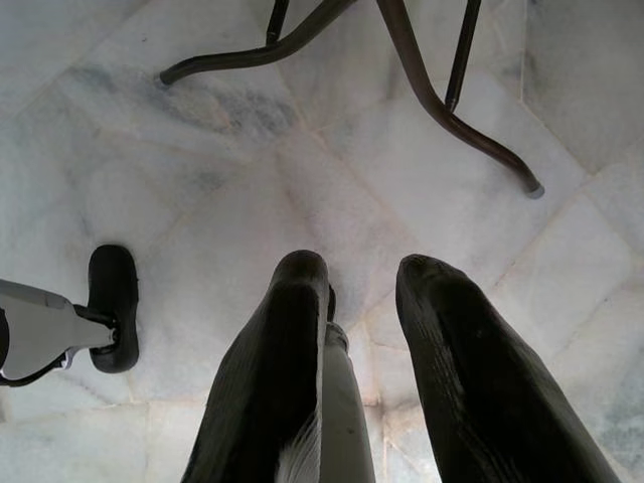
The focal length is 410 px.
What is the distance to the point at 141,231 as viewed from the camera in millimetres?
645

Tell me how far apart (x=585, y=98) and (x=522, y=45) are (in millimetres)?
137

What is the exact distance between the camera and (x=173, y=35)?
67.4 centimetres

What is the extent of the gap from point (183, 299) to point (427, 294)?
0.614m

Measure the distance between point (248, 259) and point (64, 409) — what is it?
0.361 metres

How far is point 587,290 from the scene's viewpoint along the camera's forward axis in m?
0.658

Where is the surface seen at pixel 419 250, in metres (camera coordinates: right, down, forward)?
(0.151, 0.021, 0.652)

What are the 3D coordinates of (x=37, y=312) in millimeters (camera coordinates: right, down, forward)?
(-292, 77, 414)

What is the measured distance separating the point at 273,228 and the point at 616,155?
580mm

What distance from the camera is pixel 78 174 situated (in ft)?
2.143

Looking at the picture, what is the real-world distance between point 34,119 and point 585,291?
93.4 cm

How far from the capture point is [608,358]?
0.648 metres

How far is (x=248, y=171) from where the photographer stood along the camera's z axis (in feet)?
2.151

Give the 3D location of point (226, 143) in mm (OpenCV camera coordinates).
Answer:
(-157, -151, 659)

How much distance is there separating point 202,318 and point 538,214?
564mm

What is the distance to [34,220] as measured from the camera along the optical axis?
0.645 meters

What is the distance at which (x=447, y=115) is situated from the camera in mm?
517

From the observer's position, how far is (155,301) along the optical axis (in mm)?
636
